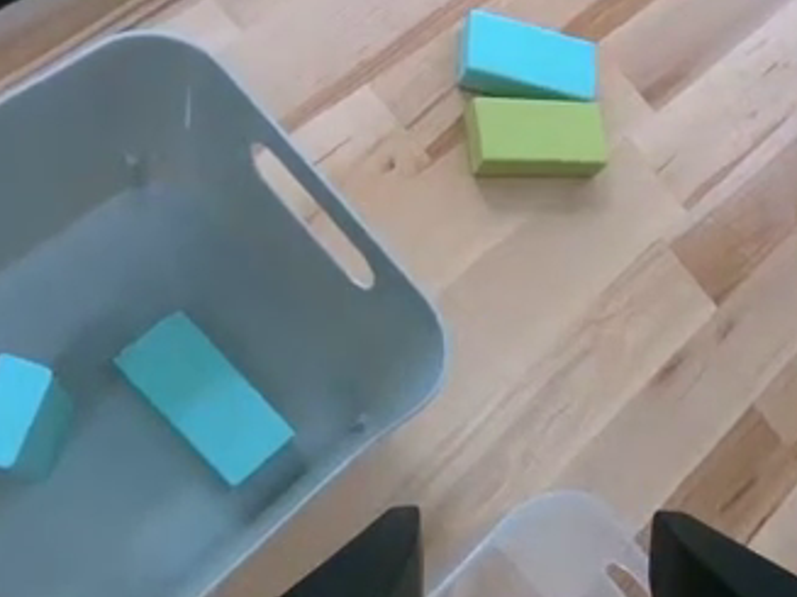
**Question:** If a robot told to pick up whichever of the yellow-green arch block at (534, 137) or the cyan cube at (20, 420) is on the right grabbed the wrong one, which did it grab?
A: the cyan cube
B: the yellow-green arch block
**Answer:** A

**Question:** If a photographer sorted just the yellow-green arch block at (534, 137) and the cyan cube at (20, 420) into near and far layers, would the cyan cube at (20, 420) go in the foreground or the background?
A: the background
B: the foreground
**Answer:** B

**Question:** If the yellow-green arch block at (534, 137) and the cyan cube at (20, 420) are sorted by x with reverse=True, which ends up last, the cyan cube at (20, 420) or the yellow-green arch block at (534, 137)?
A: the cyan cube
B: the yellow-green arch block
**Answer:** A

**Question:** If the picture loses rows of pixels from its bottom, does the cyan cube at (20, 420) outlast the yellow-green arch block at (534, 137)?
A: yes
B: no
**Answer:** B

